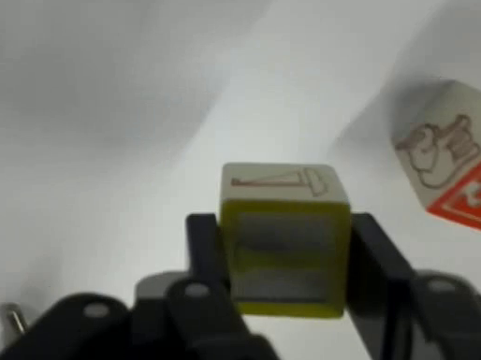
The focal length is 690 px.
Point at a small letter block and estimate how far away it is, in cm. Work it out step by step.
Pixel: (284, 249)
Endpoints: (222, 238), (348, 242)
Apparent size = sqrt((348 - 222)^2 + (242 - 238)^2) = 126 px
True size ≈ 2.9 cm
Depth = focal length * true size / apparent size = 690 * 2.9 / 126 = 15.9 cm
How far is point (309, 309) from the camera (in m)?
0.16
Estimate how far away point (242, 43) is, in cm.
19.3
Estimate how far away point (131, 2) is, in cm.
17.9
